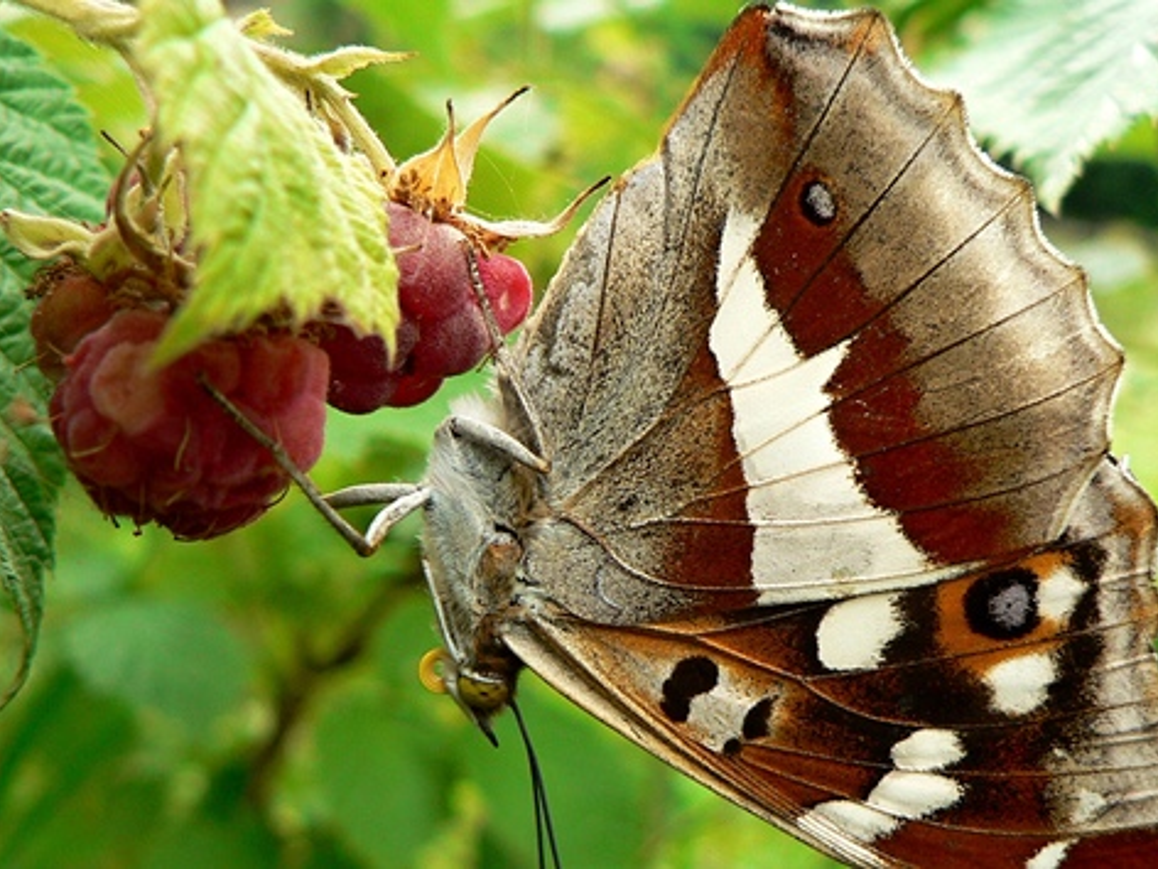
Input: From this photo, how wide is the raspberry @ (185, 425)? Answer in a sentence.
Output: The width across the raspberry @ (185, 425) works out to 0.6 inches.
